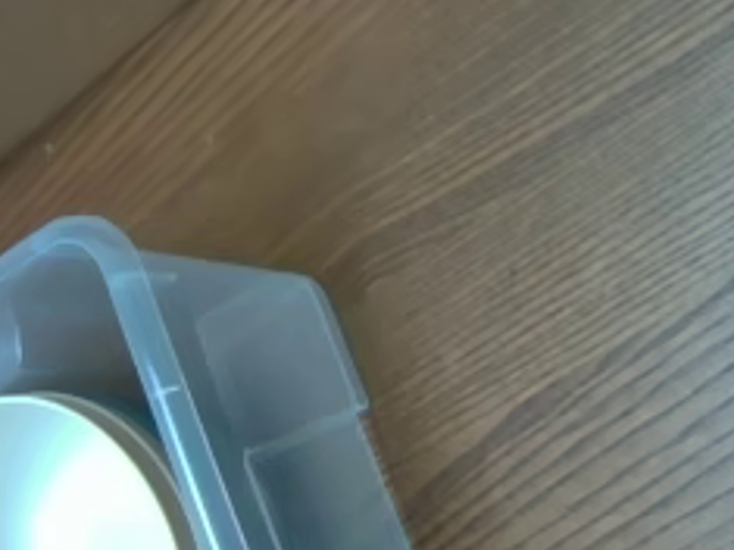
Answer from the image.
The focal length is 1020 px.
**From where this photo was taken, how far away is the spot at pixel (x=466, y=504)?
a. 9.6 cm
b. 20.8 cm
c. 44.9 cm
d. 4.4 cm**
c

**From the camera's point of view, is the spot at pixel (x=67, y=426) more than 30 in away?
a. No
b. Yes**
a

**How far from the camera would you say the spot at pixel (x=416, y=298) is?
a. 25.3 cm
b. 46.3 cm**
b

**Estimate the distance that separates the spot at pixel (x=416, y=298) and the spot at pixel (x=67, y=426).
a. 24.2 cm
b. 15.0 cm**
b

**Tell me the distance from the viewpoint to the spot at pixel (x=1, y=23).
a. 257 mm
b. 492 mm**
b

